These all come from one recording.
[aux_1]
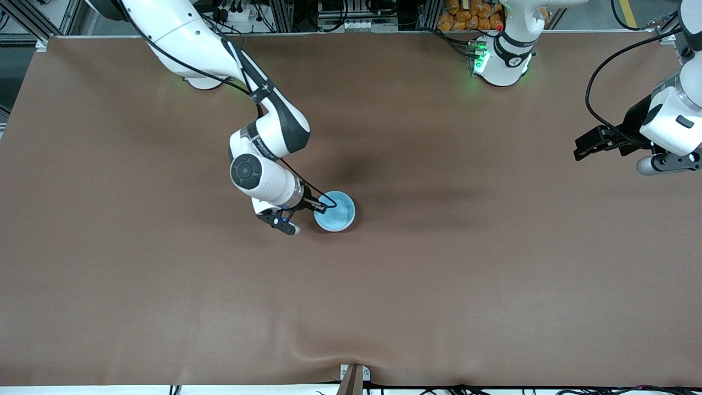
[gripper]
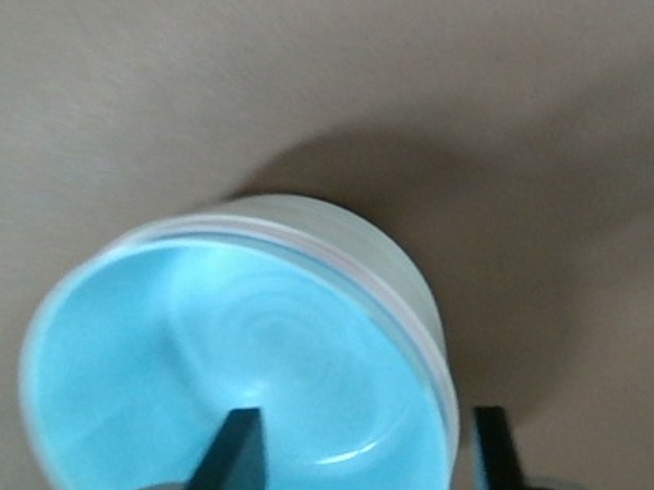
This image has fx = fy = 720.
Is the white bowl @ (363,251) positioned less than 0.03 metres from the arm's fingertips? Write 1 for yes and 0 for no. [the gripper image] 0
